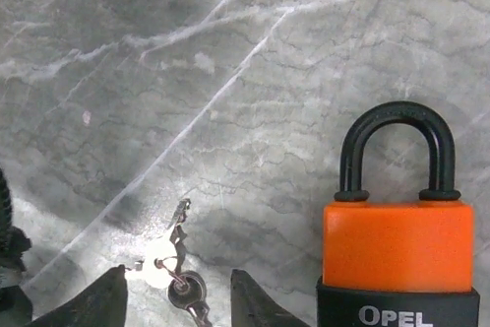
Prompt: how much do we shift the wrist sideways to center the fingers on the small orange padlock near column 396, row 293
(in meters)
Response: To be in line with the small orange padlock near column 396, row 293, the fingertips should slide 0.066 meters right.

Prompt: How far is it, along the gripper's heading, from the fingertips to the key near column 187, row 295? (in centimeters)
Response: Along the gripper's pointing direction, the key near column 187, row 295 lies ahead of the fingertips by 1.0 centimeters.

